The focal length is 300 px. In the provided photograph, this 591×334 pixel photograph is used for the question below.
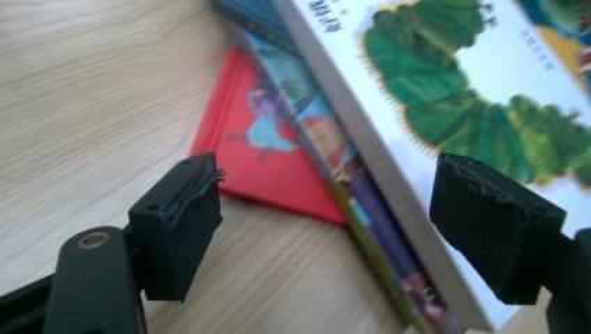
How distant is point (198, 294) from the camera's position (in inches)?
4.65

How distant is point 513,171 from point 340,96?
0.257 ft

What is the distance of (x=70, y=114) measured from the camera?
4.92 inches

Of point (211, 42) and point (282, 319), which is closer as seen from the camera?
point (282, 319)

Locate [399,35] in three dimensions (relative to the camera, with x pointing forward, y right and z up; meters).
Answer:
(0.132, 0.045, 0.058)

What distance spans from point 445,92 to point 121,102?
0.140 m

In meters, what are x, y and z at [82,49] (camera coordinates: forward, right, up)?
(0.135, -0.096, 0.053)

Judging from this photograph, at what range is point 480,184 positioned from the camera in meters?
0.075

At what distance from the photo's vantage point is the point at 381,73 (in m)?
0.122

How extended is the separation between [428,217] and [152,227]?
3.39 inches

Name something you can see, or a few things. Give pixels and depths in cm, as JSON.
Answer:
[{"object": "caterpillar book", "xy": [488, 84], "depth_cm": 13.7}]

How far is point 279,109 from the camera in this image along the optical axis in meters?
0.140

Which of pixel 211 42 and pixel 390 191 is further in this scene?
pixel 211 42

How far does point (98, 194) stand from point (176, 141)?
1.45 inches

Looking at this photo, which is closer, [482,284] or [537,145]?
[482,284]

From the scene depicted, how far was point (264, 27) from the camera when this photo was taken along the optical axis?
13.2 cm

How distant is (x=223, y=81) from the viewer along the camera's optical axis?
138mm

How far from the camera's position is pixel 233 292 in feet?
0.400
